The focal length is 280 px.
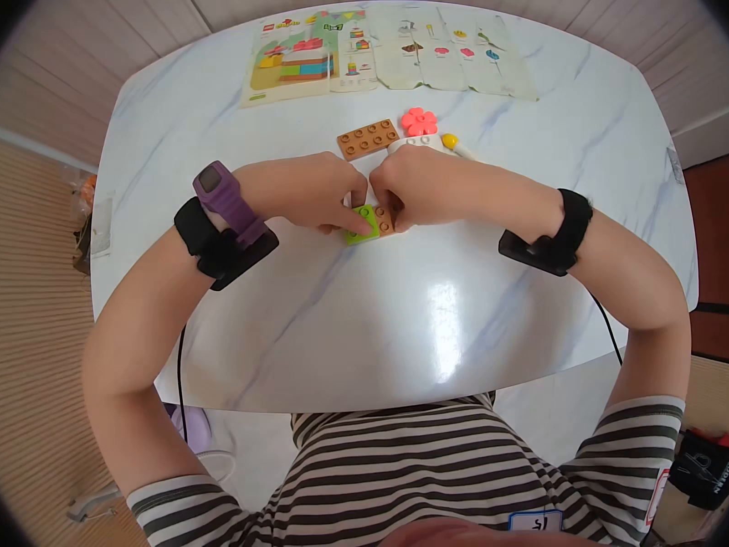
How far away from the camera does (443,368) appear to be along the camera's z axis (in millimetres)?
283

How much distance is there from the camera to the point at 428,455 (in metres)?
0.205

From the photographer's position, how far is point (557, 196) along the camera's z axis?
155 mm

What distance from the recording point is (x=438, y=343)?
0.284 meters

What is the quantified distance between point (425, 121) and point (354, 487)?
0.362 metres

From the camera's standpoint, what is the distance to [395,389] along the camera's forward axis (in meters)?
0.284

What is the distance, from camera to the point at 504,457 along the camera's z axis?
18.4 cm

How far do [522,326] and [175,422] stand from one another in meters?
1.221

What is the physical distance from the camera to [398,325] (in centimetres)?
28.6

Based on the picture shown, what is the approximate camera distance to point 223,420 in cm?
101.9

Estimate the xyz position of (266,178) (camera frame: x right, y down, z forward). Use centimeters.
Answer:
(-6.7, -6.4, 17.4)

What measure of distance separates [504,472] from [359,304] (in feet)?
0.708

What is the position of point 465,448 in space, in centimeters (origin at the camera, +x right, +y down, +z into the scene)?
(8.9, 15.6, 20.3)

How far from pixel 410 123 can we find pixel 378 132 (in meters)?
0.037

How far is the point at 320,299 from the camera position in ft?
0.946

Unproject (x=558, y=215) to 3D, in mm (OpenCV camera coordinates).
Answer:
(129, -39, 152)
